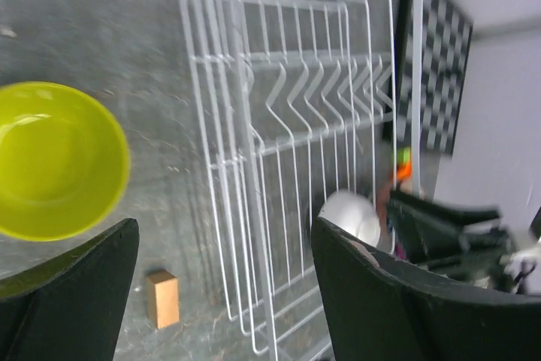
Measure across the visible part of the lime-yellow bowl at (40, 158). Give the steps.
True span ≈ 11.2 cm
Edge pixels: (38, 81), (38, 241)
Apparent span = 241 − 81 = 160 px
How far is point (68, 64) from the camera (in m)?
0.275
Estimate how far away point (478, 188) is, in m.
0.746
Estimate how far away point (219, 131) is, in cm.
37.7
